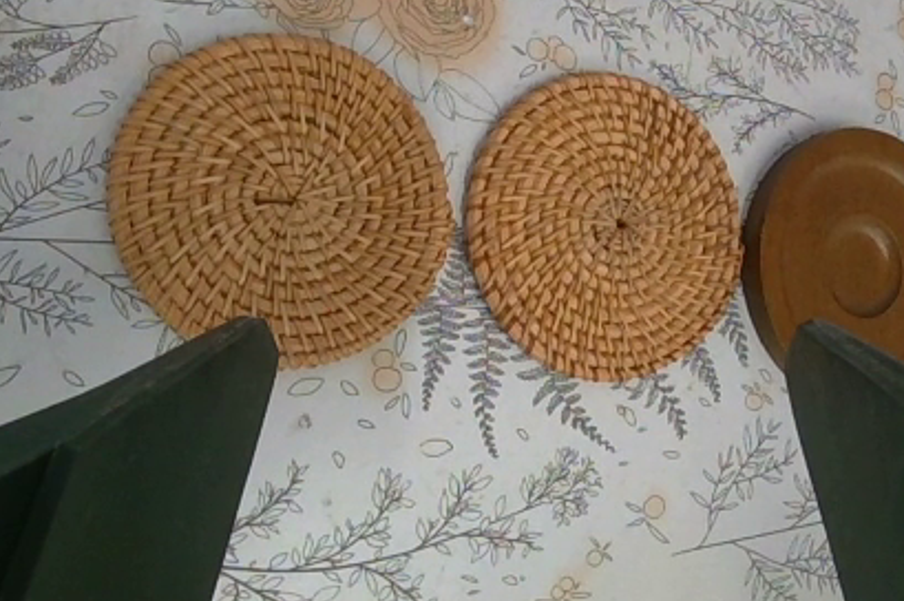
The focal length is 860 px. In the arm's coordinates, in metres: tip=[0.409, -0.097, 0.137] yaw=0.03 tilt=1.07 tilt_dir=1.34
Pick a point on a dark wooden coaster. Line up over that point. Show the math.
Dark wooden coaster: pixel (856, 246)
Going straight down, the gripper lands at: (362, 340)
Gap right in the picture: about 0.194 m
Gap up in the picture: about 0.037 m
Picture right, in the arm's axes = (cos(yaw), sin(yaw)) = (cos(0.03), sin(0.03)) = (1.000, 0.030)
Picture up, in the arm's axes = (-sin(yaw), cos(yaw)) = (-0.030, 1.000)
Move = gap right * picture right + gap up * picture up = 0.194 * (1.000, 0.030) + 0.037 * (-0.030, 1.000) = (0.193, 0.043) m
Target = tip + move = (0.409, -0.097) + (0.193, 0.043) = (0.602, -0.054) m
Length of the move = sqrt(0.193^2 + 0.043^2) = 0.198 m
Lined up to begin with (within 0.02 m)? 0.198 >= 0.02, so no
